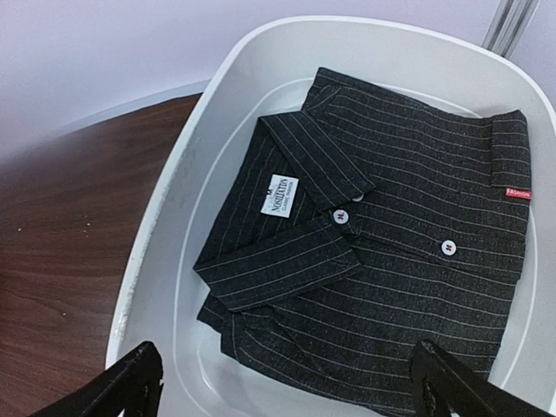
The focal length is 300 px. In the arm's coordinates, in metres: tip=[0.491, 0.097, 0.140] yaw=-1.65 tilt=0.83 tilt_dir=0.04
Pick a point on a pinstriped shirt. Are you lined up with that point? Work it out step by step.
Pinstriped shirt: at (321, 301)
Going straight down, the gripper lands at: (307, 346)
Offset right in the image ≈ 0.012 m
Offset up in the image ≈ 0.031 m
Image right, in the arm's axes = (cos(yaw), sin(yaw)) = (cos(-1.65), sin(-1.65)) = (-0.079, -0.997)
Image up, in the arm's axes = (-sin(yaw), cos(yaw)) = (0.997, -0.079)
Move = offset right × image right + offset up × image up = 0.012 × (-0.079, -0.997) + 0.031 × (0.997, -0.079) = (0.030, -0.014) m
New position = tip + move = (0.491, 0.097) + (0.030, -0.014) = (0.521, 0.083) m
Distance to move = √(0.030² + (-0.014)²) = 0.033 m
Lined up (within 0.02 m)? 0.033 ≥ 0.02, so no
